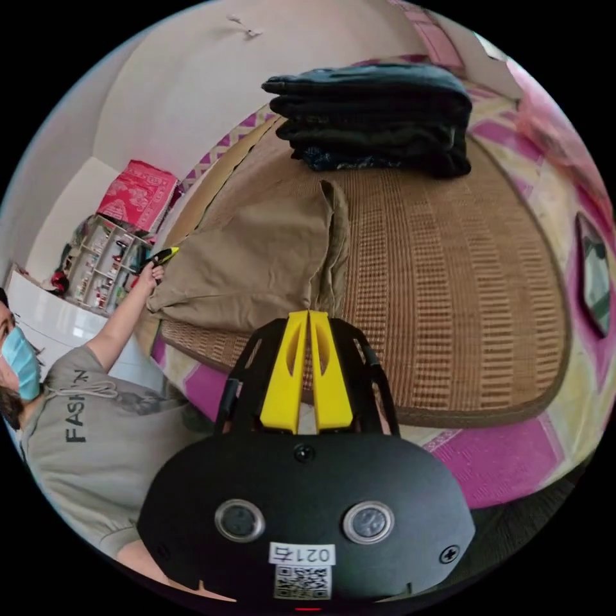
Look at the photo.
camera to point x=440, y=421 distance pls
15.2 cm
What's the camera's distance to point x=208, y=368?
37.7 cm
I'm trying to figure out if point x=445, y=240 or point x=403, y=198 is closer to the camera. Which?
Point x=445, y=240
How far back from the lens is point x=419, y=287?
20.0 cm
